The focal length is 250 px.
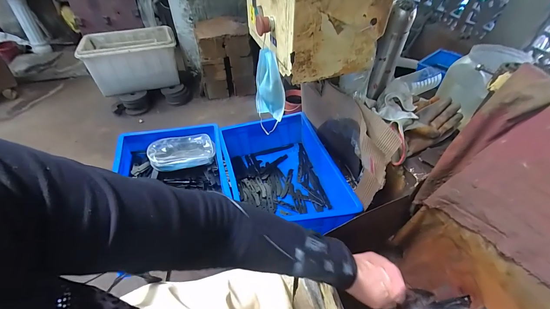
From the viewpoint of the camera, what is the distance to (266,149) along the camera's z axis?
0.928 metres

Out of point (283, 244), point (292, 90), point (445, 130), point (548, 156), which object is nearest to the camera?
point (283, 244)

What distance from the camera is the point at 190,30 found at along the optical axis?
7.086 feet

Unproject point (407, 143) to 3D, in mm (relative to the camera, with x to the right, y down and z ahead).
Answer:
(287, -24, 544)

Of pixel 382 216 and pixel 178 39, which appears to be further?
pixel 178 39

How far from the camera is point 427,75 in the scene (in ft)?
2.501

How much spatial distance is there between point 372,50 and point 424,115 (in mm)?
192

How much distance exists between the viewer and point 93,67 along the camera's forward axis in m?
1.931

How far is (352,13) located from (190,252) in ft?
1.512

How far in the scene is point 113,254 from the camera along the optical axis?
22.5 centimetres

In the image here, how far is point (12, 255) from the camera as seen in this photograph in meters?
0.142

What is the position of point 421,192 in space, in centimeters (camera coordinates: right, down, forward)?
(31.2, 8.2, 53.7)

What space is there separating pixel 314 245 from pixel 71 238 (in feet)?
0.880

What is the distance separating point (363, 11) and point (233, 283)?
60.2 centimetres

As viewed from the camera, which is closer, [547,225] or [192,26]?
[547,225]

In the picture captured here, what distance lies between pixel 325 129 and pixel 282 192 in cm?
24.0

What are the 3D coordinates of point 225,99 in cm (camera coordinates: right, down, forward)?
(-44.0, -49.0, 224.6)

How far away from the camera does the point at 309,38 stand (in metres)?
0.456

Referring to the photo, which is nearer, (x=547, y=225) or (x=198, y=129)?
(x=547, y=225)

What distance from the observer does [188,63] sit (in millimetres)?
2403

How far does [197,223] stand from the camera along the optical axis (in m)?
0.265

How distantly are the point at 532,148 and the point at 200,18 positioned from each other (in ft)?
7.633

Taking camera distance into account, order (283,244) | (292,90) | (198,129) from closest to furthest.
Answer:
(283,244)
(198,129)
(292,90)
